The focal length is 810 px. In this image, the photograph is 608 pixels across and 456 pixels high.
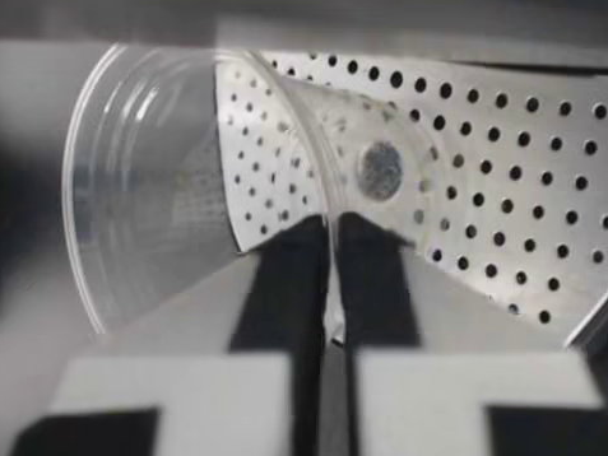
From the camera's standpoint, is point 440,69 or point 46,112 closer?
point 440,69

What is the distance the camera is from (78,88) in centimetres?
43.3

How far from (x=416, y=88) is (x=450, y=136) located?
1.9 cm

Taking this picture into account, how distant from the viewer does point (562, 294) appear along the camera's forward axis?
7.84 inches

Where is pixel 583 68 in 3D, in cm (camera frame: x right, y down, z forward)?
(6.6, -3.8, 19.3)

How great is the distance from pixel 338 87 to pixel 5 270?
0.334 meters

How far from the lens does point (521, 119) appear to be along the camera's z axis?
20.5 cm

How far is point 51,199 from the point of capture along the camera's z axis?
1.508 feet

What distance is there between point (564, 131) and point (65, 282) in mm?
325

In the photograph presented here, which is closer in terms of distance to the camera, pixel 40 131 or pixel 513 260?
pixel 513 260

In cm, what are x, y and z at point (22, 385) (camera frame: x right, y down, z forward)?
(-17.2, 9.6, 49.7)

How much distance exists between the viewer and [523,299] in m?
0.207

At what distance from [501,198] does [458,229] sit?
0.053ft

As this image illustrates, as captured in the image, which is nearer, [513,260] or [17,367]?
[513,260]

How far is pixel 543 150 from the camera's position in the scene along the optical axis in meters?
0.201

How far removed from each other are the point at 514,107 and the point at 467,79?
1.6cm

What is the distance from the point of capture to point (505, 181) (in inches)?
8.25

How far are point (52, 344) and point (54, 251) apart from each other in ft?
0.177

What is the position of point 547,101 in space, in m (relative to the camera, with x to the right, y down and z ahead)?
(0.060, -0.031, 0.200)

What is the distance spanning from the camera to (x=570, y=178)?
0.196 m

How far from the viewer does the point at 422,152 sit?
22.3 centimetres
